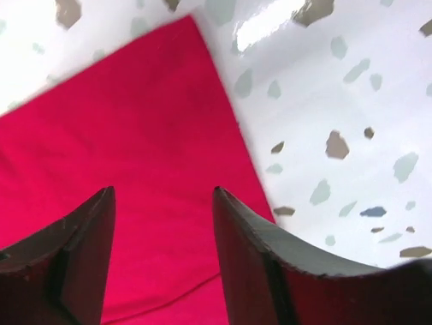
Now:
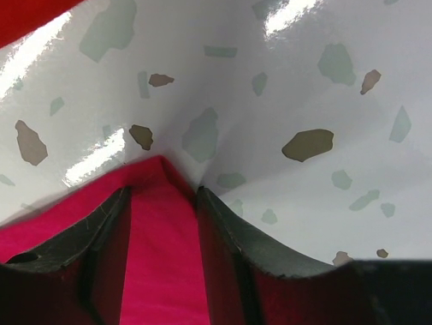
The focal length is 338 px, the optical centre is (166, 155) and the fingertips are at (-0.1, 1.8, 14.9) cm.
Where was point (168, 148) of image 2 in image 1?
[195, 7]
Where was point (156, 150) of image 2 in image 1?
[184, 9]
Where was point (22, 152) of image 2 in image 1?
[58, 13]
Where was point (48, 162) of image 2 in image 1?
[80, 24]
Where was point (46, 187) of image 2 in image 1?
[75, 53]
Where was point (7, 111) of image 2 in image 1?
out of view
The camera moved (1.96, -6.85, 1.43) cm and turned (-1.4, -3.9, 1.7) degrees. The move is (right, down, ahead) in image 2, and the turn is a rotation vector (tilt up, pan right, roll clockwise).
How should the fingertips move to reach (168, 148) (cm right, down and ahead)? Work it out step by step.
In image 1: (195, 7)
Lens distortion: small
Without the rotation = (195, 7) rotated by (1.4, 3.9, -1.7) degrees = (214, -5)
Parallax in y = -5 - 148 = -153 px
Pixels from centre = -5 - 155 = -160 px
Depth = (focal length × move down - pixels from centre × move ahead) / parallax = (338 × (-6.85) - (-160) × 1.43) / (-153) = (-2315.3 - (-228.8)) / (-153) = -2086.5 / (-153) = 13.6 cm
Right of the camera = (x - centre x) × depth / focal length = (168 - 166) × 13.6 / 338 = 0.1 cm
Down from the camera = (y - centre y) × depth / focal length = (148 - 155) × 13.6 / 338 = -0.3 cm
Offset = (right, down, depth) - fingertips = (0.1, -0.3, 13.6) - (-0.1, 1.8, 14.9) = (0.2, -2.1, -1.3) cm
If I closed now, would that point be between the fingertips? no
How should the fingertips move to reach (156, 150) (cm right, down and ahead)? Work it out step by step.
In image 1: (184, 9)
Lens distortion: small
Without the rotation = (184, 9) rotated by (1.4, 3.9, -1.7) degrees = (203, -3)
Parallax in y = -3 - 150 = -153 px
Pixels from centre = -3 - 155 = -158 px
Depth = (focal length × move down - pixels from centre × move ahead) / parallax = (338 × (-6.85) - (-158) × 1.43) / (-153) = (-2315.3 - (-225.94)) / (-153) = -2089.36 / (-153) = 13.7 cm
Right of the camera = (x - centre x) × depth / focal length = (156 - 166) × 13.7 / 338 = -0.4 cm
Down from the camera = (y - centre y) × depth / focal length = (150 - 155) × 13.7 / 338 = -0.2 cm
Offset = (right, down, depth) - fingertips = (-0.4, -0.2, 13.7) - (-0.1, 1.8, 14.9) = (-0.3, -2.0, -1.2) cm
If I closed now, would that point be between the fingertips? no
